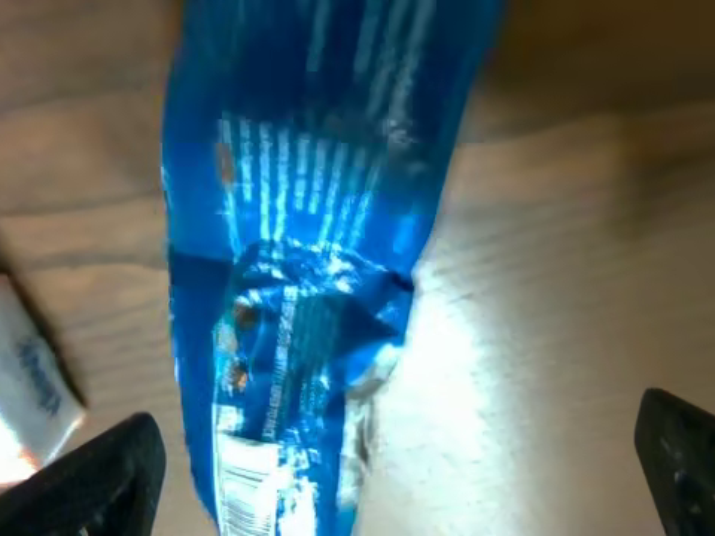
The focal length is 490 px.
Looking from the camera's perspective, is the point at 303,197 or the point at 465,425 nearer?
the point at 303,197

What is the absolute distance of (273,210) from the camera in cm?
9.4

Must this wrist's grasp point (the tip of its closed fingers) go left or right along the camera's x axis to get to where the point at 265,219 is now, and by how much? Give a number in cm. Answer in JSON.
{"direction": "left", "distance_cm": 2.3}

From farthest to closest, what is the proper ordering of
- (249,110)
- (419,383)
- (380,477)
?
1. (380,477)
2. (419,383)
3. (249,110)

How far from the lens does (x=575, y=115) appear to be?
100 millimetres

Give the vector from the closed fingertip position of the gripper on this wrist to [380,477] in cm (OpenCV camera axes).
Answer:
(0.3, 3.5, 6.5)

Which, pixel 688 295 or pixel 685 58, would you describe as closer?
pixel 685 58

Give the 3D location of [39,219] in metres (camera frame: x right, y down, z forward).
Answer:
(-0.078, -0.012, 0.122)

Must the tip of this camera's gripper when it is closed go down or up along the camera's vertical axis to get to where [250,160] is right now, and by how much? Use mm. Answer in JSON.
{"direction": "up", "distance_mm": 55}

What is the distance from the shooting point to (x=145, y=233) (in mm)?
122

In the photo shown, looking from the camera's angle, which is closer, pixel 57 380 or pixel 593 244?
pixel 593 244

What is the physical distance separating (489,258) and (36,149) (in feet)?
0.357

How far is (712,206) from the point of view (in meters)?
0.107

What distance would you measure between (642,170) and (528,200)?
2.6 cm

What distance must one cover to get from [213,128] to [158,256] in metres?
0.047

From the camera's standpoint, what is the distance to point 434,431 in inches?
5.82

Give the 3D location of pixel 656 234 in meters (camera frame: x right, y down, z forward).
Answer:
(0.072, -0.008, 0.112)

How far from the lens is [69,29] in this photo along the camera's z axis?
0.100 meters

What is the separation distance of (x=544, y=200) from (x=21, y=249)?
0.130 meters

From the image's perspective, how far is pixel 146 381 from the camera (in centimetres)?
14.6

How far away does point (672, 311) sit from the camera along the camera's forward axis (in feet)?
0.399

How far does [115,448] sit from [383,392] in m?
0.075

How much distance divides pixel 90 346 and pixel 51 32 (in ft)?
0.268

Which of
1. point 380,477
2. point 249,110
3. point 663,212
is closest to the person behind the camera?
point 249,110

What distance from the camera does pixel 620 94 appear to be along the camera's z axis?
9.8 centimetres

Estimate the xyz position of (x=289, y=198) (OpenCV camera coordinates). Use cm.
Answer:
(-1.3, -1.3, 9.3)

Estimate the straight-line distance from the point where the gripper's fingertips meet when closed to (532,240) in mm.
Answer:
59
